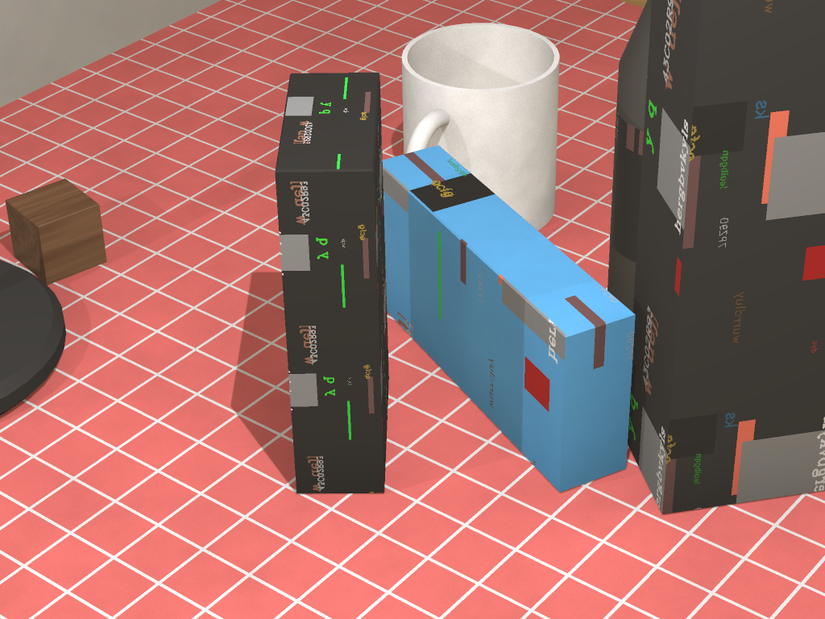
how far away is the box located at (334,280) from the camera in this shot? 76.7 centimeters.
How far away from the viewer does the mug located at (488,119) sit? 96.9 centimeters.
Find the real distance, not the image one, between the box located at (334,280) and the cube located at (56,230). 26.1 centimeters.
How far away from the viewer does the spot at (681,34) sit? 70.5 centimeters.
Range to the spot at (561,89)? 117.1 centimeters.
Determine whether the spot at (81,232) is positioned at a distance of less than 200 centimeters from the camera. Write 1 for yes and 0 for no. 1
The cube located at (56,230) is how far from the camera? 97.3 centimeters.
